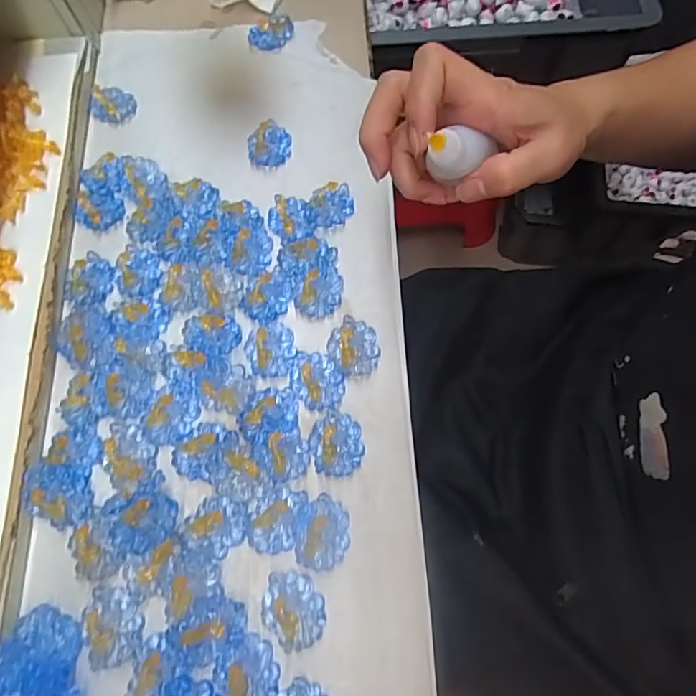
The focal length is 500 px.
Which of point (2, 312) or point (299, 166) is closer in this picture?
point (2, 312)

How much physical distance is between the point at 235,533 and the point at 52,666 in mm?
107

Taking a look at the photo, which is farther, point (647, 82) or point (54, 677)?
point (647, 82)

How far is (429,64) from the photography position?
0.213 metres

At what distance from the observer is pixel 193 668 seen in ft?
0.841

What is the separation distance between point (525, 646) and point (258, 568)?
0.640 feet

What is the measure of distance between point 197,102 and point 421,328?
0.244m

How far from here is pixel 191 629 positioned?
25.2 centimetres

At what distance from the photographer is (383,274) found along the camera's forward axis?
12.95 inches

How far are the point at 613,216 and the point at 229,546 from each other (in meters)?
0.814

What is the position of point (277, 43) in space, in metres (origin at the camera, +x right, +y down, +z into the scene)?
(-0.055, -0.240, 0.394)

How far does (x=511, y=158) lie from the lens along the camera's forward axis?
0.231 meters

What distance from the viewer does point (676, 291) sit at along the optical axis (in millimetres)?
271

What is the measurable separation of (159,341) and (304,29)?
0.902 feet

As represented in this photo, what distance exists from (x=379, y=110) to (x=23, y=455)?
0.266 metres

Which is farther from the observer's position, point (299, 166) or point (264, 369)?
point (299, 166)

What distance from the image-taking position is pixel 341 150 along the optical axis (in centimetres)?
36.5

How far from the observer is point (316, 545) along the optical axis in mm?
268

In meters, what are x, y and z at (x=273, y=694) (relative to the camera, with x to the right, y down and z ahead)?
(-0.037, 0.172, 0.251)

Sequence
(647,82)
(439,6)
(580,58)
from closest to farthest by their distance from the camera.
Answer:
(647,82) → (580,58) → (439,6)

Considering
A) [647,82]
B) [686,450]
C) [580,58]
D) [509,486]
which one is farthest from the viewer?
[580,58]

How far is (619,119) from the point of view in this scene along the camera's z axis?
278mm

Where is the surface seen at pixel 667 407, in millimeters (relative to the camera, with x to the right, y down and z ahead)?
(160, 30, 249)
